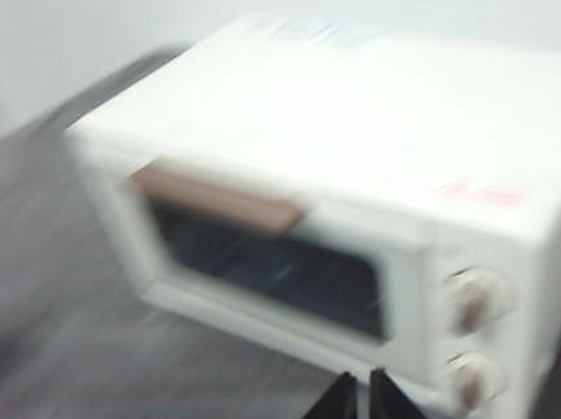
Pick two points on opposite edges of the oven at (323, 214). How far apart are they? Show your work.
Real span ≈ 28.3 cm
Opposite edges: (273, 347), (391, 35)
Span in the image = sqrt((391 - 273)^2 + (347 - 35)^2) = 334 px
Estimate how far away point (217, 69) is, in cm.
50.4
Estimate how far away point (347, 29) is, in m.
0.529
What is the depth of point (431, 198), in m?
0.333
